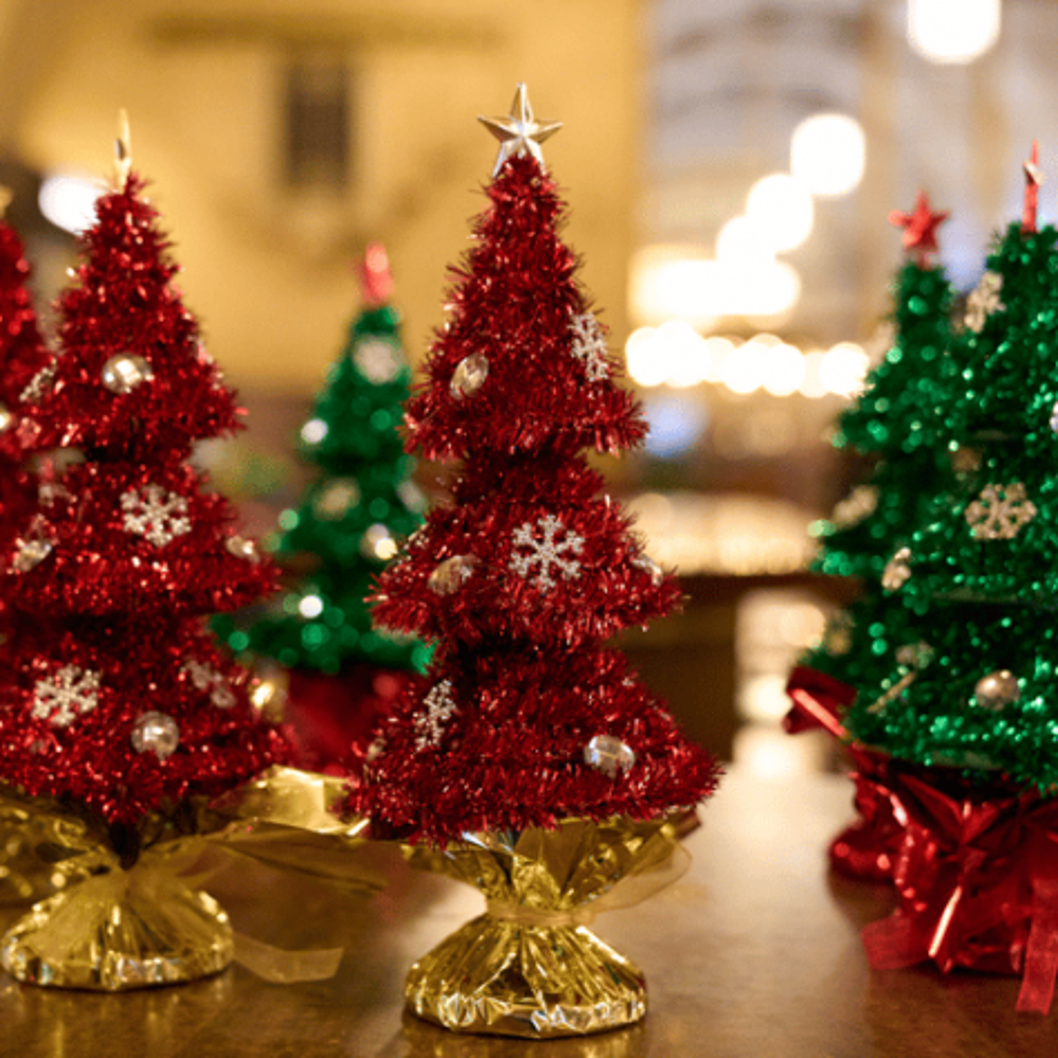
How much distance separates the camera from the green tinsel christmas tree located at (x=344, y=541) (centimeters)? Roughly is fine. Answer: 96 cm
How much distance separates the camera from pixel (x=623, y=813) (centimeters)? Roughly is fine. Answer: 58 cm
How much distance separates the camera from the silver snowflake ornament located at (x=545, y=552) (centimeters)? Roughly is fine. Answer: 57 cm
How much distance separates the camera from the red foil wrapping located at (x=867, y=775) (centimeters)? Roughly is fine. Answer: 69 cm
How much distance separates the camera from the gold star tree topper located at (x=521, y=130) (centimeters)? Roughly is fine. Answer: 59 cm
How much distance separates the camera from the gold foil wrapping located at (x=543, y=929) (centimeters)? Roughly is fine. Answer: 59 cm
